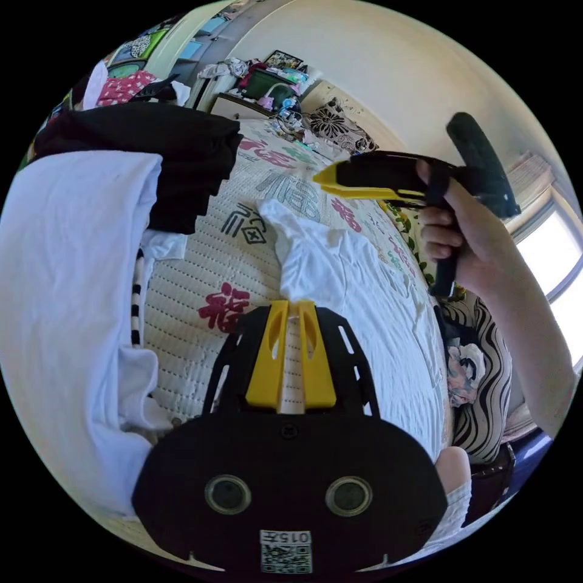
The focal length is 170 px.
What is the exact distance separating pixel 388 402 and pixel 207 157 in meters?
0.363

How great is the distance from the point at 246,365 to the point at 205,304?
0.301 ft

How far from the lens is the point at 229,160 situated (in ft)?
0.312

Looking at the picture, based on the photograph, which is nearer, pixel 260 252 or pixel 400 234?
pixel 260 252

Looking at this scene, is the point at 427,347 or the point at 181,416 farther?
the point at 427,347

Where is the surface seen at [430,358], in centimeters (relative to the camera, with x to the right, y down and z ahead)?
(40.8, 18.1, 39.2)

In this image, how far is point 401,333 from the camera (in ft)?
1.078

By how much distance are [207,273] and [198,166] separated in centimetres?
9.7

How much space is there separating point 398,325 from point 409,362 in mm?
86

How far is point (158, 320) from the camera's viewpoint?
0.113 m

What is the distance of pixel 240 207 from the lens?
21.1 cm

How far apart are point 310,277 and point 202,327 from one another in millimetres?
140

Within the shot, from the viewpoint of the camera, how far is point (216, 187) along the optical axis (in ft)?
0.329

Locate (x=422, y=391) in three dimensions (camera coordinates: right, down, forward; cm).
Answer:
(29.6, 21.6, 29.1)

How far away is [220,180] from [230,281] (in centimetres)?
9.5

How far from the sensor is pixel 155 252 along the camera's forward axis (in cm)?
12.2

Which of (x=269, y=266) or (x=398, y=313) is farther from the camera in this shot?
(x=398, y=313)

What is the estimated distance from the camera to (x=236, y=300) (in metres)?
0.159

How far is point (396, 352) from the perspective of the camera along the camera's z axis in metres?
0.286

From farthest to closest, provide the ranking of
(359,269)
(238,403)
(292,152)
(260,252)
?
(292,152) > (359,269) > (260,252) > (238,403)

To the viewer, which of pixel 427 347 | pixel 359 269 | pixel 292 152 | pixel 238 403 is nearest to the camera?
pixel 238 403

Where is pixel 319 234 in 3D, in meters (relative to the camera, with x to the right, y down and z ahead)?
(0.045, -0.116, 0.297)

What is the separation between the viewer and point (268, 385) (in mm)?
66
